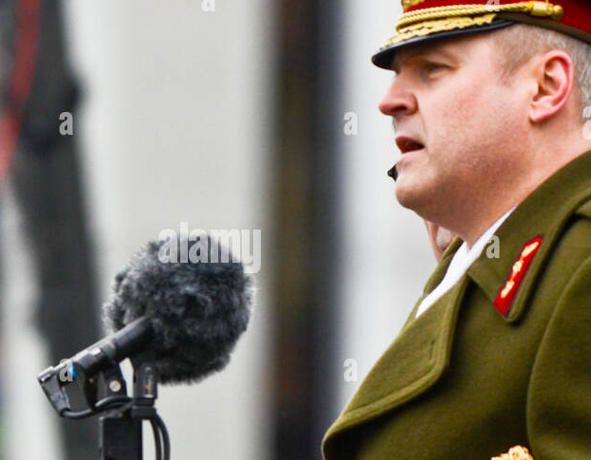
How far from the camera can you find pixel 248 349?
1210 inches

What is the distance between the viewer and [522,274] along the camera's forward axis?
6.58m

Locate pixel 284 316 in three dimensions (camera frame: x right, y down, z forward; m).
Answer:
(-0.08, 0.61, 31.91)

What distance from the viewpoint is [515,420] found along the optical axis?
250 inches

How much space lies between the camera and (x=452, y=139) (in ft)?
22.2

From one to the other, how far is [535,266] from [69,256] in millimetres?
5077

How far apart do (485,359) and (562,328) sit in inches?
12.9

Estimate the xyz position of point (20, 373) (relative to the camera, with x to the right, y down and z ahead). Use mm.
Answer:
(-2117, 1102, 34423)

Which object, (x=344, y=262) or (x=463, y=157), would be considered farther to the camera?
(x=344, y=262)

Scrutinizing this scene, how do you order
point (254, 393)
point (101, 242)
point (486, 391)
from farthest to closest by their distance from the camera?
point (254, 393)
point (101, 242)
point (486, 391)

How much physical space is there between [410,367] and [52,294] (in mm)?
4795

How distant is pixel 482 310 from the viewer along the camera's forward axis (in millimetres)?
6677

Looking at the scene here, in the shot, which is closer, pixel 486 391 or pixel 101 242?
pixel 486 391

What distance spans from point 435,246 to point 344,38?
953 inches

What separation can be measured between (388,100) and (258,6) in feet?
84.1

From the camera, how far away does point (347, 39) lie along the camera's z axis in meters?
32.3

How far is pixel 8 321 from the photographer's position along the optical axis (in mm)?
35768

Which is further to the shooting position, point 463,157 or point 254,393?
point 254,393

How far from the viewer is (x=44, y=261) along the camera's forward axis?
1153 cm

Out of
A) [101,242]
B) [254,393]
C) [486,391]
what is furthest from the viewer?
[254,393]

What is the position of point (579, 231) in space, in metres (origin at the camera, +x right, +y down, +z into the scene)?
(0.41, 0.00, 6.51)

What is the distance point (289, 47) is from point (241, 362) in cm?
288

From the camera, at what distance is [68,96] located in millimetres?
11840
